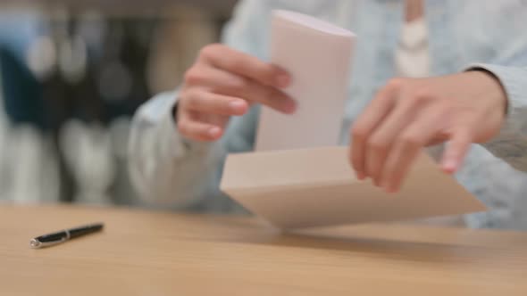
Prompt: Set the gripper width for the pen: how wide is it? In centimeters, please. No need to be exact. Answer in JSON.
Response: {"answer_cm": 1}

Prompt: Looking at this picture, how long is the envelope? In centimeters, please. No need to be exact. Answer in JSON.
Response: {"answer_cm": 23}

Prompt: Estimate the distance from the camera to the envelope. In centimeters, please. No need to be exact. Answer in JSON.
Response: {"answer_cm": 79}

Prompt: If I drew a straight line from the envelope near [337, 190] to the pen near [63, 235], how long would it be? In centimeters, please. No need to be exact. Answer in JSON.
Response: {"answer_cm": 24}

